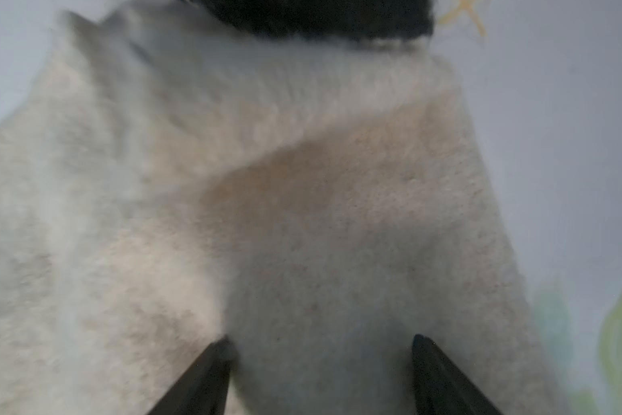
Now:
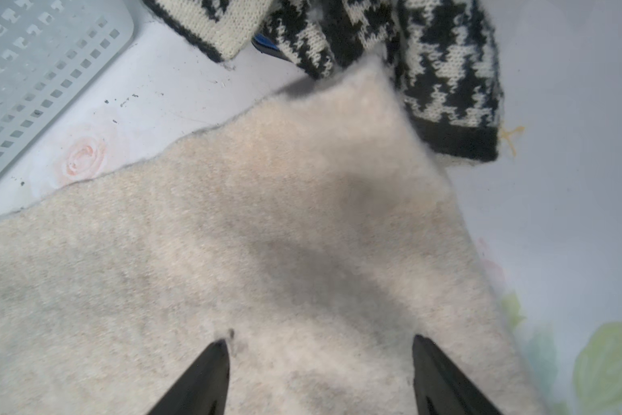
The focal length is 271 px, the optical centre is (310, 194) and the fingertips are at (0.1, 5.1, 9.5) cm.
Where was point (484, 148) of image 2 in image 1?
[402, 10]
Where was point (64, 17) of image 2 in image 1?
out of view
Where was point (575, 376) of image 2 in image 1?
[602, 351]
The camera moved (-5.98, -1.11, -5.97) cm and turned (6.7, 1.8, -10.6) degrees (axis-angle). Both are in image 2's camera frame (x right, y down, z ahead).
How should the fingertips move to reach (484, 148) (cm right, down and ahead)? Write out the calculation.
In image 1: (402, 10)
Lens distortion: small
Without the rotation = (402, 10) rotated by (-6.7, -1.8, 10.6) degrees = (414, 72)
Disparity in y = 72 − 148 = -76 px
Pixels from centre = 72 − 194 = -122 px
Depth = (focal length × move down − pixels from centre × move ahead) / disparity = (271 × (-1.11) − (-122) × (-5.97)) / (-76) = (-300.81 − 728.34) / (-76) = -1029.15 / (-76) = 13.5 cm
Right of the camera ≈ 8.6 cm
Down from the camera ≈ -2.1 cm
Offset = (right, down, depth) − fingertips = (8.6, -2.1, 13.5) − (0.1, 5.1, 9.5) = (8.5, -7.2, 4.0) cm
Between the fingers? no
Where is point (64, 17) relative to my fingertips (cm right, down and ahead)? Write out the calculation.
In image 1: out of view, so can't triangulate
Depth by eye ≈ 18.0 cm
Right of the camera ≈ -16.4 cm
Down from the camera ≈ -10.9 cm
Offset = (right, down, depth) − fingertips = (-16.4, -10.9, 18.0) − (0.1, 5.1, 9.5) = (-16.5, -16.0, 8.5) cm
Between the fingers? no
